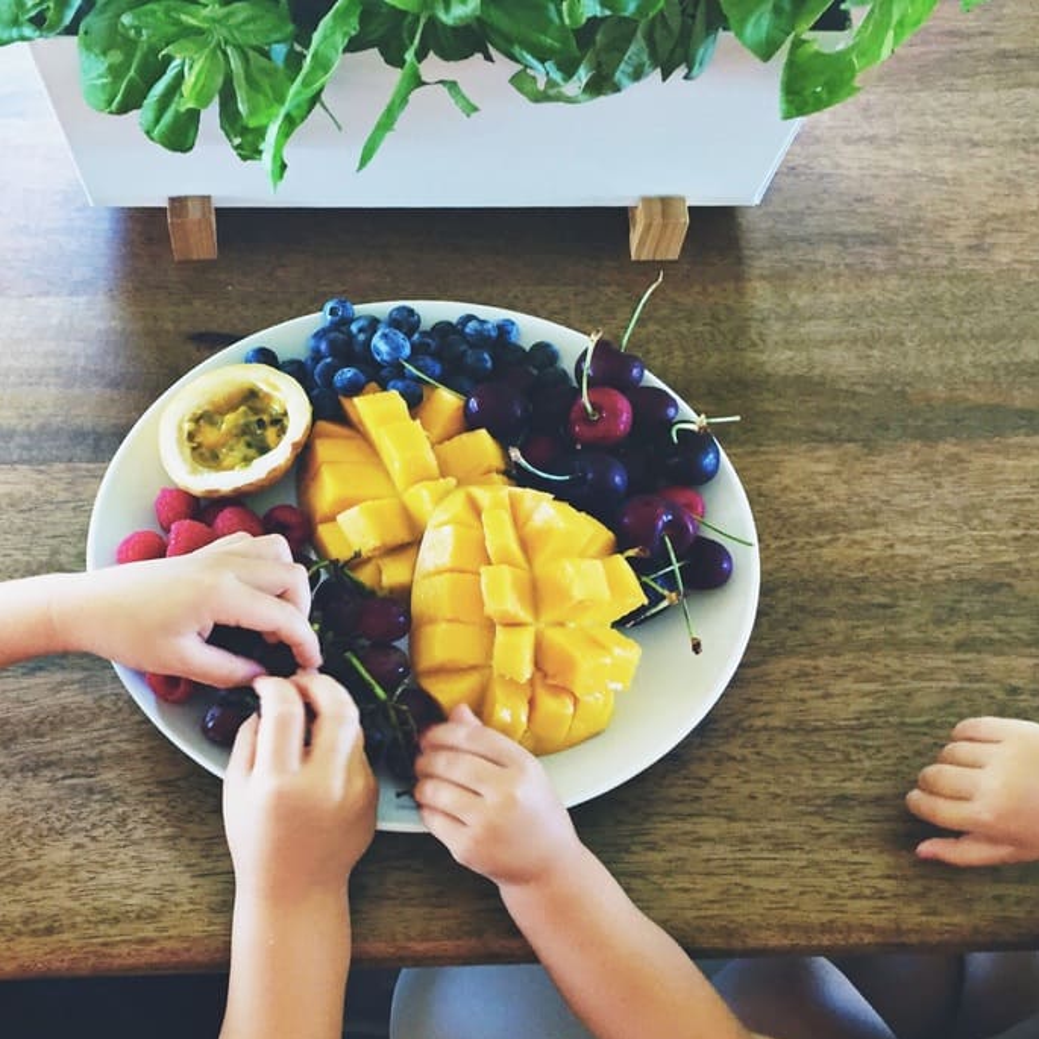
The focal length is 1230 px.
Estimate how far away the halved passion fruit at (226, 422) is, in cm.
84.6
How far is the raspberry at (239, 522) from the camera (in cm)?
80.6
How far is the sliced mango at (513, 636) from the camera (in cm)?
76.1
